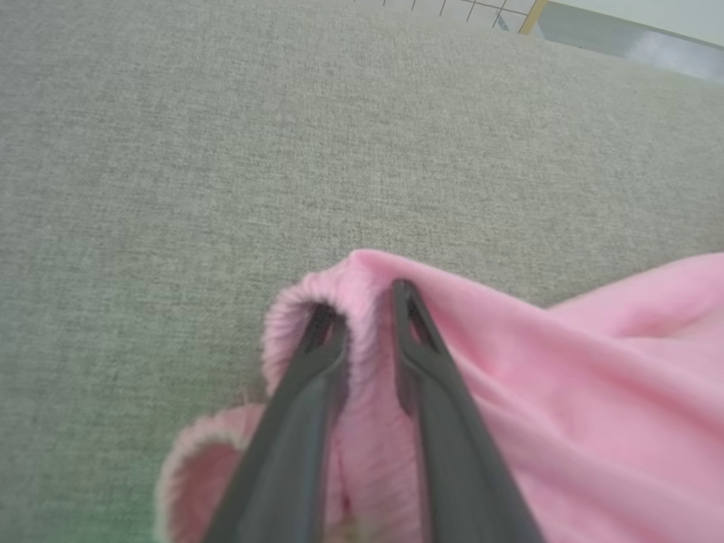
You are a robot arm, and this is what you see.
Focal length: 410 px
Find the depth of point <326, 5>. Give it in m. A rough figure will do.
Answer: The camera is 0.19 m from point <326, 5>.
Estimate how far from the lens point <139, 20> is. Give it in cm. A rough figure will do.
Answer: Roughly 16 cm from the viewpoint.
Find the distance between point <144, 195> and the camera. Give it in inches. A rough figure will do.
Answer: Around 5 in.
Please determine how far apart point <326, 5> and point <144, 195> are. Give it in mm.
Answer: About 139 mm apart.
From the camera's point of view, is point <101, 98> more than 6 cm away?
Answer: Yes
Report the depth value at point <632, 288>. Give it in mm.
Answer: Approximately 131 mm.
